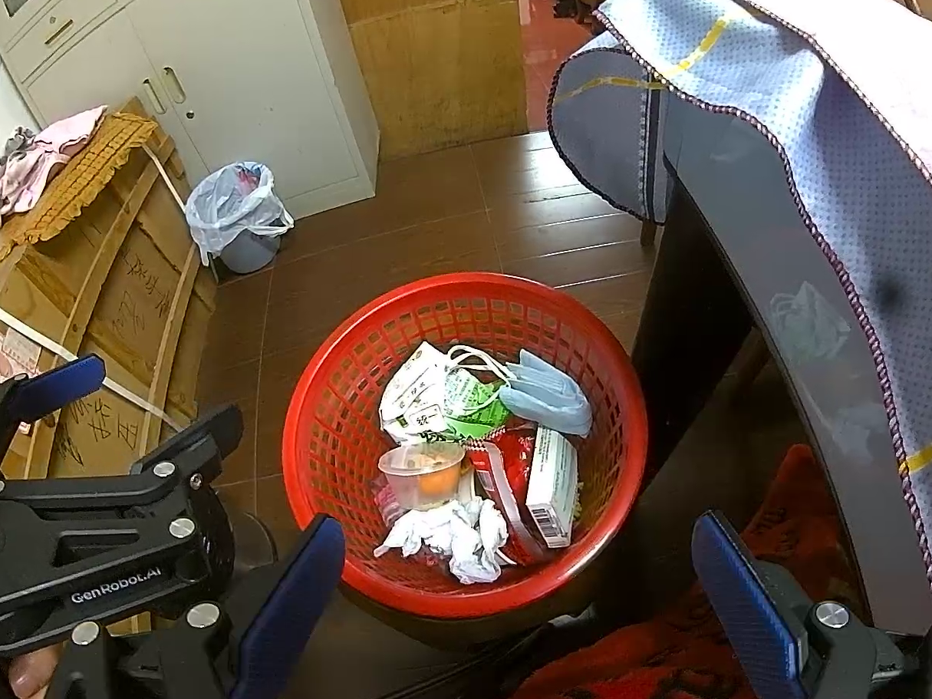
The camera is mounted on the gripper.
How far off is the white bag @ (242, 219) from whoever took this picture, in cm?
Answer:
The depth is 93.1 centimeters.
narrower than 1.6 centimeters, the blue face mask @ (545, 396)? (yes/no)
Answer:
No.
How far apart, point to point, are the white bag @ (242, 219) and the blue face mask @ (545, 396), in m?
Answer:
Estimated: 1.009 meters.
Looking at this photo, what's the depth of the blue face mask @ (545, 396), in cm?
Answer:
The blue face mask @ (545, 396) sits about 30.4 centimeters away.
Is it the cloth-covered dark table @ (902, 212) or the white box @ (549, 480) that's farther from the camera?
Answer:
The more distant is the white box.
